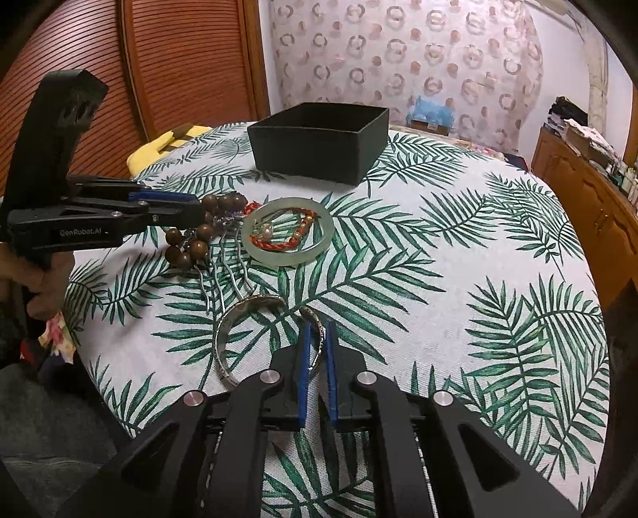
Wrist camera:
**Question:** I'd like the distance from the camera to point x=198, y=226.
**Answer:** Point x=198, y=226 sits about 165 millimeters away.

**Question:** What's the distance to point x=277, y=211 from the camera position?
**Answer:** Approximately 207 millimeters.

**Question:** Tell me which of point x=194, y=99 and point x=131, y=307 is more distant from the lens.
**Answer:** That's point x=194, y=99.

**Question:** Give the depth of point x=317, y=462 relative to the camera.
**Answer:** 88 millimeters or so.

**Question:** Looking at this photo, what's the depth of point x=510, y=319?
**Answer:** Somewhere near 124 millimeters.

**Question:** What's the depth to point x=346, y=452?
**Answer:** It's about 90 millimeters away.

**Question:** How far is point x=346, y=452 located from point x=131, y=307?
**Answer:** It comes to 180 millimeters.

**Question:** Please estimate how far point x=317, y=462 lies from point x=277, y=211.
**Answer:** It comes to 186 millimeters.

